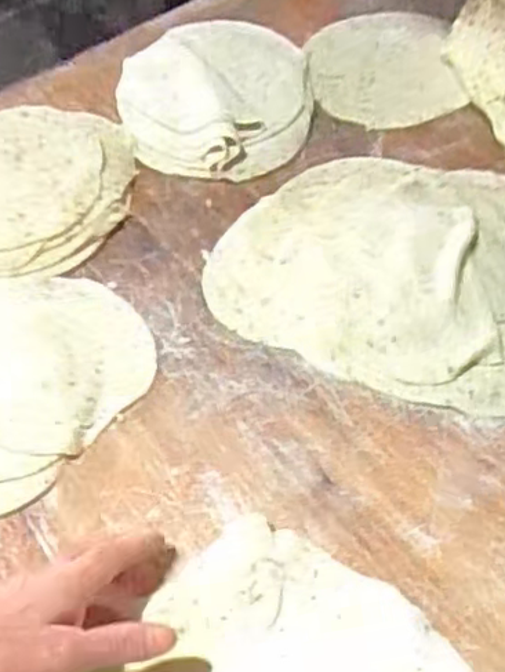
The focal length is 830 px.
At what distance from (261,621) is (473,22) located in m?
0.524

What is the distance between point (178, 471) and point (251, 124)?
0.991ft

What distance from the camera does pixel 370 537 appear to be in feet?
1.576

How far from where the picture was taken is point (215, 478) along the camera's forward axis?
20.14 inches

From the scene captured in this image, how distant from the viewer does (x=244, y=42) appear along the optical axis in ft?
2.605

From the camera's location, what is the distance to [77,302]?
60.8 centimetres

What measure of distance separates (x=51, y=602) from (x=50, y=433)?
0.166 meters

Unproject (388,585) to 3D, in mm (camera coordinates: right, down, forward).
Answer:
(78, 143, 456)

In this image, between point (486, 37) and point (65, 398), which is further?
point (486, 37)

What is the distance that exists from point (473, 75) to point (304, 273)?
0.800 feet

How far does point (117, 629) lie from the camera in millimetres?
382

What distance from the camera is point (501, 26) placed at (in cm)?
70.0

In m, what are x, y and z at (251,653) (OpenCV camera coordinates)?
(0.000, 0.173, 0.429)

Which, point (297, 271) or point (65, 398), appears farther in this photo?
point (297, 271)

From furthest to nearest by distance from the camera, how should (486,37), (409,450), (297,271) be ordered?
(486,37) > (297,271) > (409,450)

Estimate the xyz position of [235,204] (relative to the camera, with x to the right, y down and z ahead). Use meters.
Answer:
(-0.014, -0.097, 0.666)

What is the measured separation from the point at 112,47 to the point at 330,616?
57.1cm

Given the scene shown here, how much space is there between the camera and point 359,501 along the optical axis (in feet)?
1.633

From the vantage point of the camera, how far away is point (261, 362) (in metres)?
0.568

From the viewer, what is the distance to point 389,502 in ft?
1.627

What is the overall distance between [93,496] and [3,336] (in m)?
0.142

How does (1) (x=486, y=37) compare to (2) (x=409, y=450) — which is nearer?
(2) (x=409, y=450)

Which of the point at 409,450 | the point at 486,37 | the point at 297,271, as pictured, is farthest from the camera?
the point at 486,37
